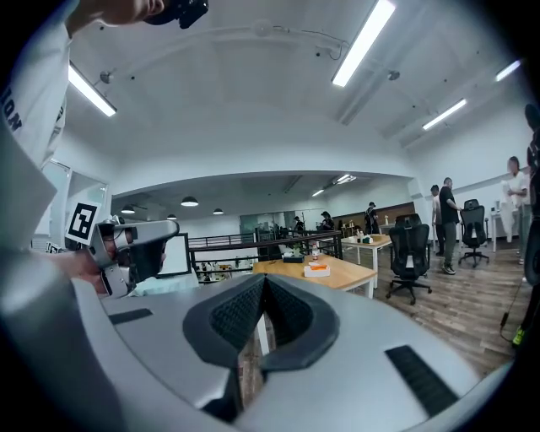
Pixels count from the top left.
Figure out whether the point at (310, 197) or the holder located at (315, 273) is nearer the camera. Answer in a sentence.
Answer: Between the holder located at (315, 273) and the point at (310, 197), the lens is nearest to the holder located at (315, 273).
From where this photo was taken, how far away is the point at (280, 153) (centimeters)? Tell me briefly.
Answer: The point at (280, 153) sits 220.5 cm from the camera.
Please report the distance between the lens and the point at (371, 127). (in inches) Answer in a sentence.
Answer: The camera is separated from the point at (371, 127) by 98.8 in.
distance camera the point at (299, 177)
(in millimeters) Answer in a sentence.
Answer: From the lens, the point at (299, 177) is about 5728 mm away.
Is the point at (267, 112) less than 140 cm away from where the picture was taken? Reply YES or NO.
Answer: NO
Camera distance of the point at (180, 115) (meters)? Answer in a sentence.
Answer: The point at (180, 115) has a depth from the camera of 2.085 m.
